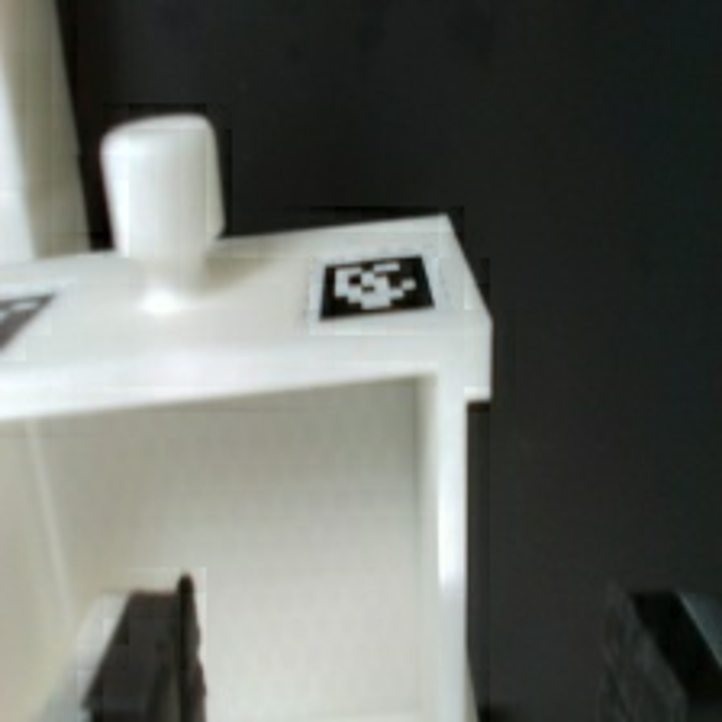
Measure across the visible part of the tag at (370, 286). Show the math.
True size ≈ 1.9 cm
Edges: (324, 291), (427, 281)
Size in pixels = sqrt((427 - 324)^2 + (291 - 281)^2) = 103 px
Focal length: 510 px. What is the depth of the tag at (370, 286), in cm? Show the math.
Depth = focal length * true size / size in pixels = 510 * 1.9 / 103 = 9.4 cm
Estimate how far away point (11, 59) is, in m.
0.135
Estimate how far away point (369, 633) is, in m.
0.145
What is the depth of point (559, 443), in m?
0.187
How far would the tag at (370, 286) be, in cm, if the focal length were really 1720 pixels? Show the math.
Depth = focal length * true size / size in pixels = 1720 * 1.9 / 103 = 31.7 cm
